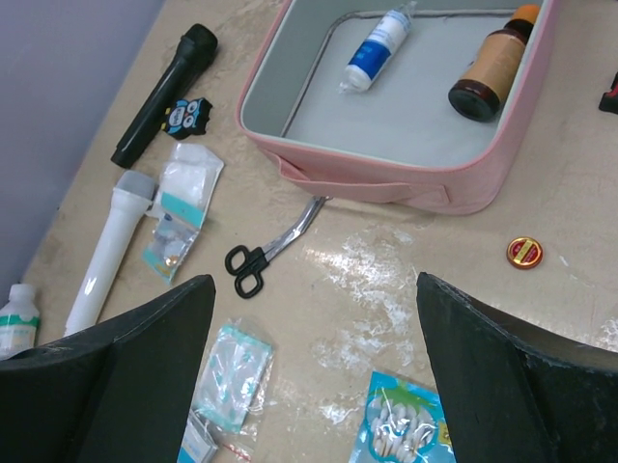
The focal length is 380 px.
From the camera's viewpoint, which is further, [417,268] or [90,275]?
[90,275]

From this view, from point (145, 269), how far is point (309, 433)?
11.40 inches

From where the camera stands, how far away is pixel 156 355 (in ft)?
0.32

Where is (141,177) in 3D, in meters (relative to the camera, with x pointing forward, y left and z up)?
(0.487, 0.226, 0.077)

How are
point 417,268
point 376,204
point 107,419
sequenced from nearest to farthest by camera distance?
point 107,419 < point 417,268 < point 376,204

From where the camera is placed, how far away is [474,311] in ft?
0.33

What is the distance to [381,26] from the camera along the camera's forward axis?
0.39m

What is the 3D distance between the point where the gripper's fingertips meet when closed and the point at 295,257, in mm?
247

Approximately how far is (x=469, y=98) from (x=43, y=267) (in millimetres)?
626

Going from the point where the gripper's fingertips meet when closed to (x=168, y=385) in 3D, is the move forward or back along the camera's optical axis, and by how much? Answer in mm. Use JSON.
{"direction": "back", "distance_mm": 45}

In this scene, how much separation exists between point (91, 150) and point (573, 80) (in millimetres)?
665

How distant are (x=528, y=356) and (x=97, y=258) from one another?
51.4 cm

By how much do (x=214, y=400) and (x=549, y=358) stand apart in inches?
14.59

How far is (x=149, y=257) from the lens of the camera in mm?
464

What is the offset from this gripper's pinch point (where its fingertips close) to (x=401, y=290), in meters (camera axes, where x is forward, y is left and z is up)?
(0.190, -0.077, -0.030)

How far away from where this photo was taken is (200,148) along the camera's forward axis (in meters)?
0.49

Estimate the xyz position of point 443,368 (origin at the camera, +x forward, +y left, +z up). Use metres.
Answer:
(0.116, -0.039, -0.041)

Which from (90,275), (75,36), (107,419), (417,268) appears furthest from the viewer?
(75,36)

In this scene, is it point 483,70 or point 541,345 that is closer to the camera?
point 541,345

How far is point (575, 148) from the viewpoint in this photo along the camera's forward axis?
0.32 meters

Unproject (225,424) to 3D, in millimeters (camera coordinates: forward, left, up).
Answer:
(365, 88, -182)

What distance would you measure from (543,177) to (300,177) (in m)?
0.21

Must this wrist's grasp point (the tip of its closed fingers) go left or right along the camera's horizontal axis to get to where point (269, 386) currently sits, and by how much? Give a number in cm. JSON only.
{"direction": "left", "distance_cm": 4.4}

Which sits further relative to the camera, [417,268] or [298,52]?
[298,52]

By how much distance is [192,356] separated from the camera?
4.91 inches

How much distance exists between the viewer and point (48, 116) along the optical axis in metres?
0.61

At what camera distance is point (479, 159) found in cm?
25.9
